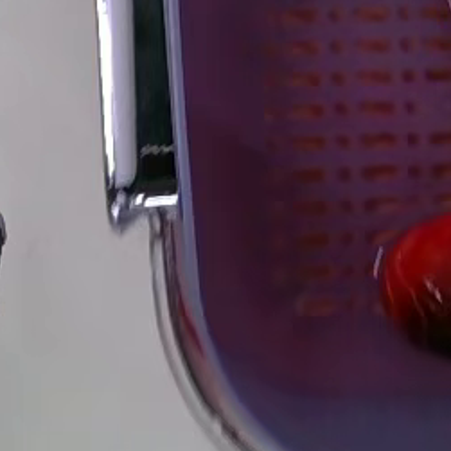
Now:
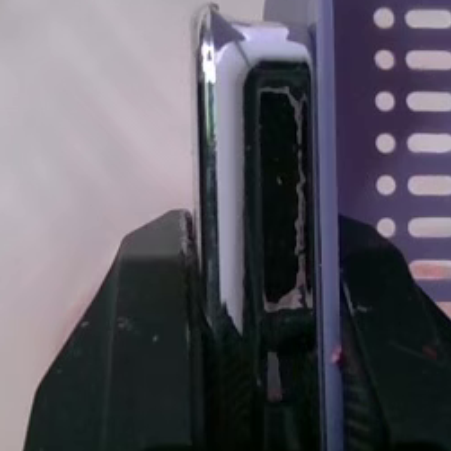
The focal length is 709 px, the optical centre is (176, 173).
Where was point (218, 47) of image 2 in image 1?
moved
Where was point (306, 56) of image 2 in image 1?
moved
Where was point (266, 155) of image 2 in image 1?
moved
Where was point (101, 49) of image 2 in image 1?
out of view
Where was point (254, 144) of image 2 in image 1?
moved
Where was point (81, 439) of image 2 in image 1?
on the gripper
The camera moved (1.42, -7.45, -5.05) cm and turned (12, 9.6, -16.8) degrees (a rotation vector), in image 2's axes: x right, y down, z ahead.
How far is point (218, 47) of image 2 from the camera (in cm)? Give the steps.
Same point in image 1: it moved, so can't triangulate
Depth ~ 6.8 cm
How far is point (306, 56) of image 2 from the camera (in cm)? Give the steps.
Same point in image 1: it moved, so can't triangulate
Depth ~ 6.9 cm
